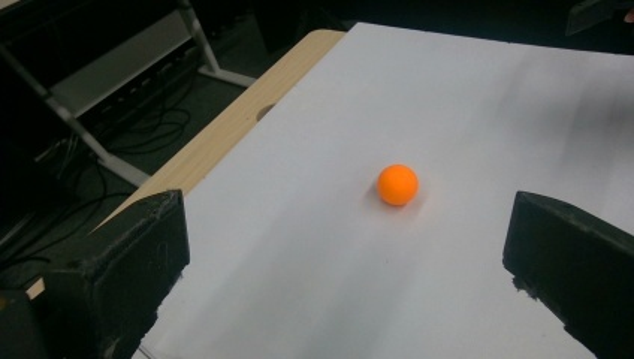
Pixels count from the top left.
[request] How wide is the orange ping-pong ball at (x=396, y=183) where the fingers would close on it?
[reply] 3.9 cm
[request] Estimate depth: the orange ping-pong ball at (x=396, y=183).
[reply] 31.3 cm
